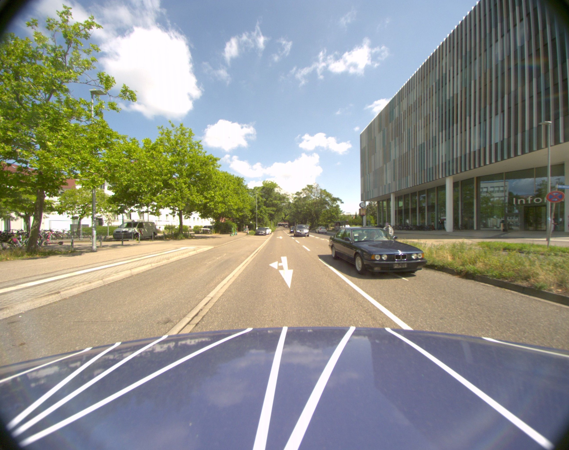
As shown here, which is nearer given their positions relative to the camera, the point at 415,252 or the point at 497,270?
the point at 497,270

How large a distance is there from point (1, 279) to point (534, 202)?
43.4m

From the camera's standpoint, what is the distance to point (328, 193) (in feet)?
217

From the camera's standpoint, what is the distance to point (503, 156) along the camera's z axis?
21.8m

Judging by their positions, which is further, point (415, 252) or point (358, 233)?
point (358, 233)

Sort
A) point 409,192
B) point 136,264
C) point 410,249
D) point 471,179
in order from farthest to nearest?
point 409,192 > point 471,179 > point 410,249 > point 136,264

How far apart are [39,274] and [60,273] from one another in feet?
1.40

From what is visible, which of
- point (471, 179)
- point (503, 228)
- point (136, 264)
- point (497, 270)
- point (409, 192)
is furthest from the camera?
point (409, 192)

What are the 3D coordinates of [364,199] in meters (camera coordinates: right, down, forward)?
(22.33, -7.87, 56.67)

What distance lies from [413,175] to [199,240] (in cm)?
3656

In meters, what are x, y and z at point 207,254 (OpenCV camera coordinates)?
(-4.67, 1.60, 11.86)

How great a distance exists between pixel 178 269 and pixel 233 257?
3.22 meters

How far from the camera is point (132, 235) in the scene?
63.0 feet

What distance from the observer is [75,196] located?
22987 mm

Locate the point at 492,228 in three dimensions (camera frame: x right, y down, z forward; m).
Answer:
(28.92, 0.23, 27.96)

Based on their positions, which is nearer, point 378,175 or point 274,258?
point 274,258

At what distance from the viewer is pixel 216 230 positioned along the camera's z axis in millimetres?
34401

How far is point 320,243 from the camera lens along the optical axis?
17480 millimetres

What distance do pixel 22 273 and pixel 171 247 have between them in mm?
7931

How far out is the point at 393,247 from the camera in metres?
8.95

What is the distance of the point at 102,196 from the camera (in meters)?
24.4

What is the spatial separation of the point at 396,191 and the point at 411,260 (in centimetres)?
3941

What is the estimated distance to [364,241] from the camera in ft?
26.7
